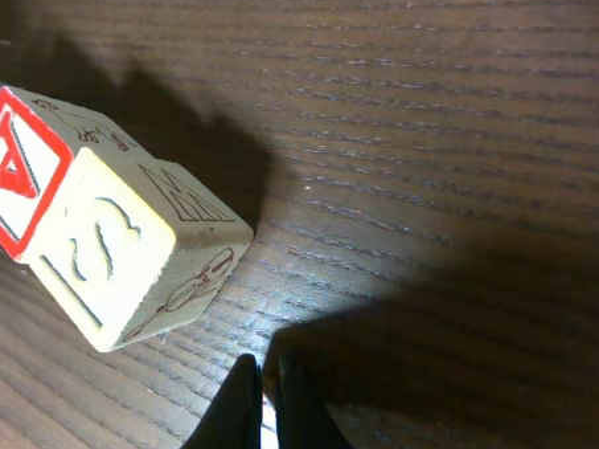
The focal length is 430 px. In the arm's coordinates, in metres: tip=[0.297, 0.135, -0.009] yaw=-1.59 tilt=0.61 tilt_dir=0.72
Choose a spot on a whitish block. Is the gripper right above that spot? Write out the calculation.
Whitish block: at (146, 237)
Going straight down, the gripper lands at: (269, 381)
Offset right in the picture ≈ -0.009 m
Offset up in the picture ≈ 0.034 m
Picture right, in the arm's axes = (cos(yaw), sin(yaw)) = (cos(-1.59), sin(-1.59)) = (-0.019, -1.000)
Picture up, in the arm's axes = (-sin(yaw), cos(yaw)) = (1.000, -0.019)
Move = offset right × picture right + offset up × picture up = -0.009 × (-0.019, -1.000) + 0.034 × (1.000, -0.019) = (0.034, 0.008) m
Target = tip + move = (0.297, 0.135) + (0.034, 0.008) = (0.331, 0.143) m
Length of the move = √(0.034² + 0.008²) = 0.035 m
Lined up (within 0.02 m)? 0.035 ≥ 0.02, so no
